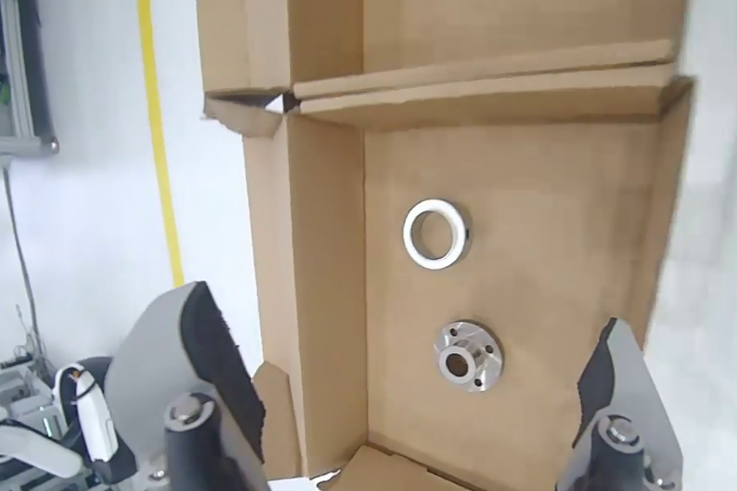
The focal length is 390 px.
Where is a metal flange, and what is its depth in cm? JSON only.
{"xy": [466, 357], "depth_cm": 27.9}
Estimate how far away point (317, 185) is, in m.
0.289
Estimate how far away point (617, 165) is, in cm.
21.6
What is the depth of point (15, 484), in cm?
254.3
